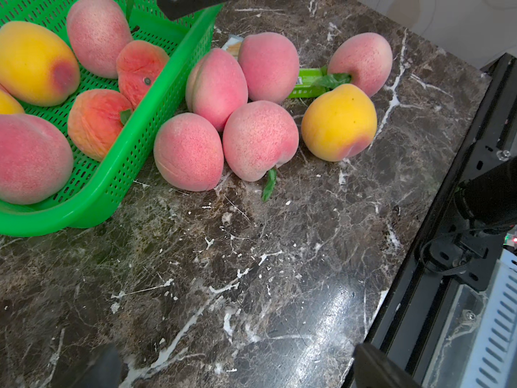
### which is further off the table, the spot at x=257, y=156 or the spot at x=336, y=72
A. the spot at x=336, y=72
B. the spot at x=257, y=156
B

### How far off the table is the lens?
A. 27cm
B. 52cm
A

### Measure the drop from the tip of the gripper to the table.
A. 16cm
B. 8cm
A

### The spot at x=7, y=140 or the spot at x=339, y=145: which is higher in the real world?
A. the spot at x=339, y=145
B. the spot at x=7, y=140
B

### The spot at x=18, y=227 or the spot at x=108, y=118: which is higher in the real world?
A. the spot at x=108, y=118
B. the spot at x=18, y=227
B

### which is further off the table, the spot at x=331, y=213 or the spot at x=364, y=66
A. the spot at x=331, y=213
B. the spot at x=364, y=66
B

